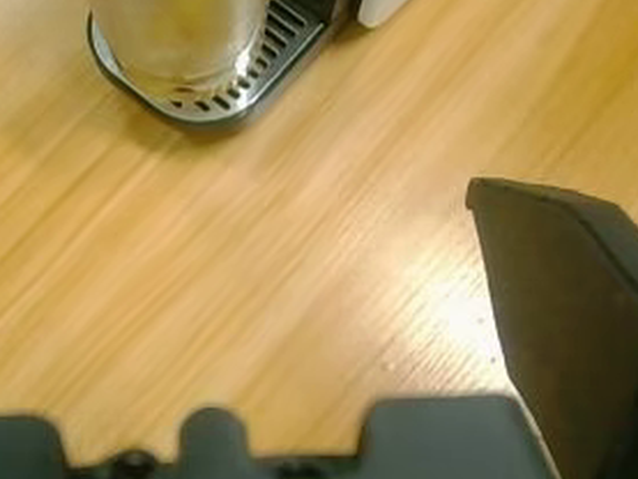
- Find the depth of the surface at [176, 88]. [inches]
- 10.3 inches
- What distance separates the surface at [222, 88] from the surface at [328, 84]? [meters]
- 0.058 meters
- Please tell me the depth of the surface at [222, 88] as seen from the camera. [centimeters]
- 27.1 centimeters
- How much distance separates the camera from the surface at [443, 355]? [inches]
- 11.0 inches
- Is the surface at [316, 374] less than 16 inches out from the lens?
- Yes
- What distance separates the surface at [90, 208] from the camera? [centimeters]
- 27.9 centimeters
